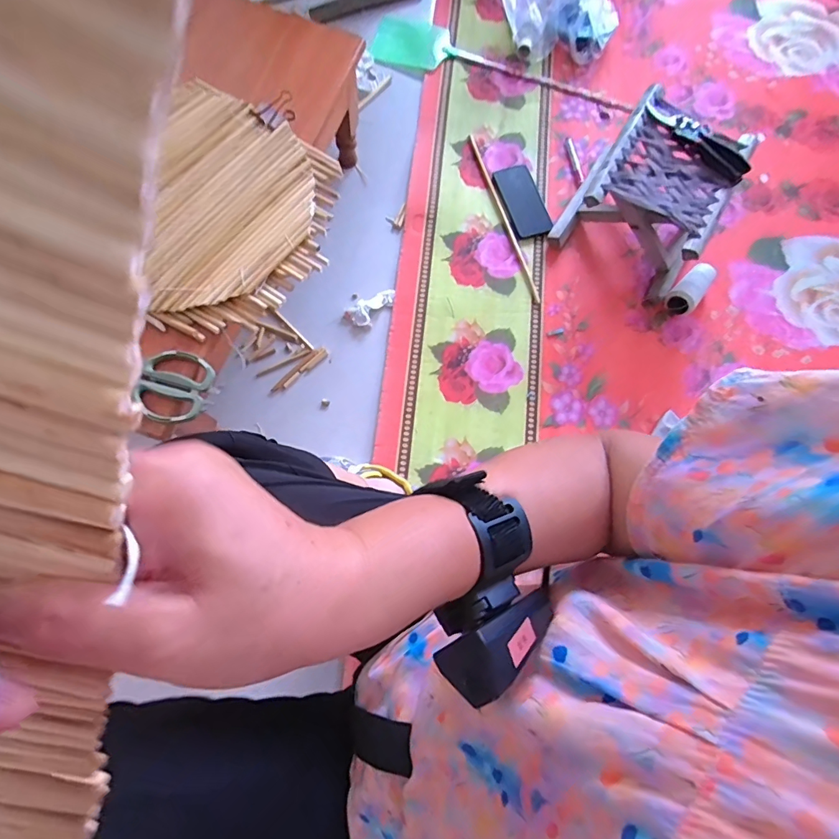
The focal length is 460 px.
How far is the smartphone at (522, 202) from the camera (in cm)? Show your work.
Edge pixels: (508, 167), (537, 236)
Physical size parallel to the image plane ≈ 15.3 cm
Size in the image = √((537 - 508)² + (236 - 167)²) = 75 px
Distance = focal length × physical size / size in the image = 460 × 15.3 / 75 = 93.8 cm
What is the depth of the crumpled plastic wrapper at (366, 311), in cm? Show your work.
Edge pixels: (353, 326), (393, 289)
Physical size parallel to the image plane ≈ 10.3 cm
Size in the image = √((393 - 353)² + (326 - 289)²) = 54 px
Distance = focal length × physical size / size in the image = 460 × 10.3 / 54 = 87.7 cm
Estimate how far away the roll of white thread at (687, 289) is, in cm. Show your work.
Edge pixels: (713, 266), (669, 313)
Physical size parallel to the image plane ≈ 12.5 cm
Size in the image = √((713 - 669)² + (313 - 266)²) = 64 px
Distance = focal length × physical size / size in the image = 460 × 12.5 / 64 = 89.8 cm
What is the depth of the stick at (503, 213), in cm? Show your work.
Edge pixels: (469, 135), (539, 304)
Physical size parallel to the image plane ≈ 37.2 cm
Size in the image = √((539 - 469)² + (304 - 135)²) = 183 px
Distance = focal length × physical size / size in the image = 460 × 37.2 / 183 = 93.5 cm
